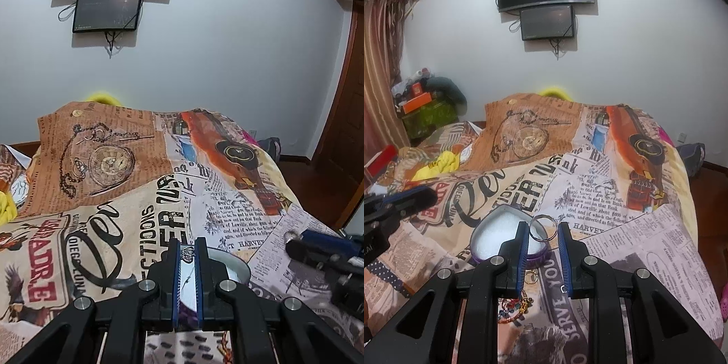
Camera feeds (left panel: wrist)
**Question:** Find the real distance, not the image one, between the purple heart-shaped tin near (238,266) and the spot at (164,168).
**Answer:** roughly 32.7 centimetres

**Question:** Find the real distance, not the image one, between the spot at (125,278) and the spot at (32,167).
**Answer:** roughly 49.5 centimetres

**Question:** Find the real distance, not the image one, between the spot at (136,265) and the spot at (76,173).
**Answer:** roughly 34.7 centimetres

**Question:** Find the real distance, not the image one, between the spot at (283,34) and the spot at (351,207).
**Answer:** roughly 138.2 centimetres

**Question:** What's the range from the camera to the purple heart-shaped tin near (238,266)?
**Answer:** roughly 22.9 centimetres

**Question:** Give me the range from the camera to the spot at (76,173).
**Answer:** roughly 48.9 centimetres

